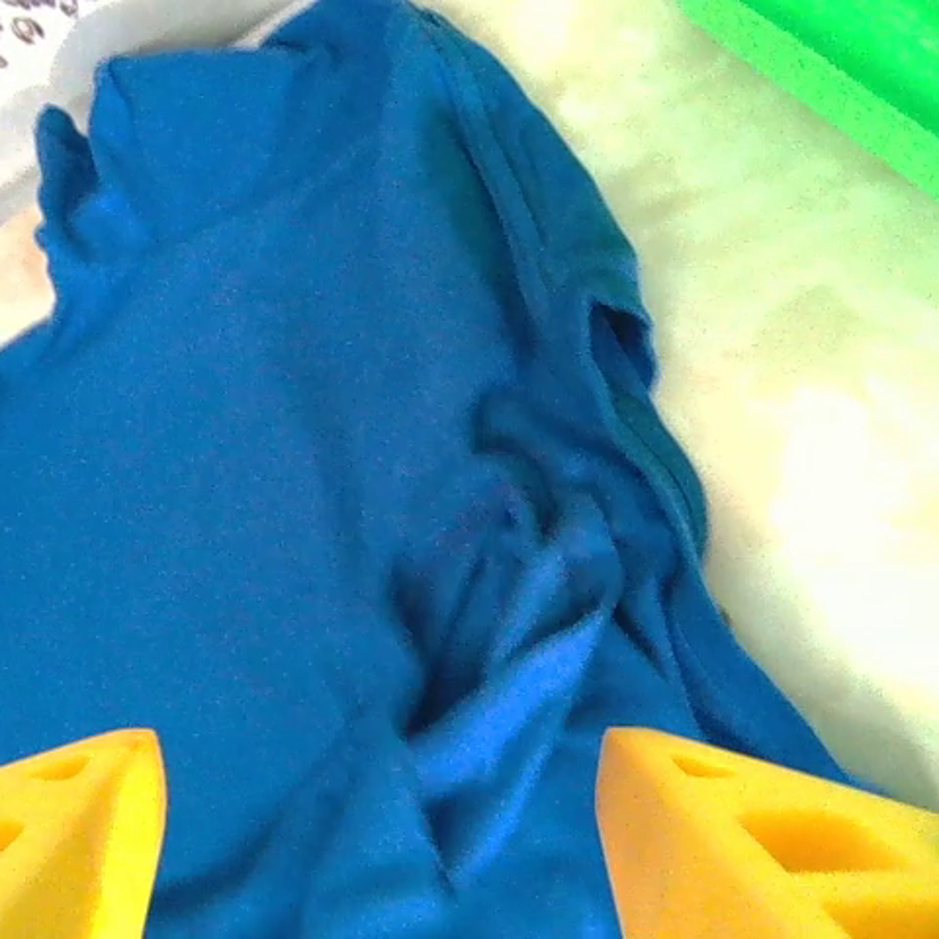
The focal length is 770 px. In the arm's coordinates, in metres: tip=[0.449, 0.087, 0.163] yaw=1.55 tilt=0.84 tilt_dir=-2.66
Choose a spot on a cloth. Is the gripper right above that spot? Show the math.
Cloth: pixel (200, 488)
Where the gripper would land: (612, 721)
Offset right in the image ≈ -0.148 m
Offset up in the image ≈ 0.083 m
Image right, in the arm's axes = (cos(yaw), sin(yaw)) = (cos(1.55), sin(1.55)) = (0.021, 1.000)
Image up, in the arm's axes = (-sin(yaw), cos(yaw)) = (-1.000, 0.021)
Move = offset right * image right + offset up * image up = -0.148 * (0.021, 1.000) + 0.083 * (-1.000, 0.021) = (-0.086, -0.146) m
New position = tip + move = (0.449, 0.087) + (-0.086, -0.146) = (0.363, -0.059) m
Length of the move = sqrt((-0.086)^2 + (-0.146)^2) = 0.169 m
Lined up (within 0.02 m)? 0.169 >= 0.02, so no
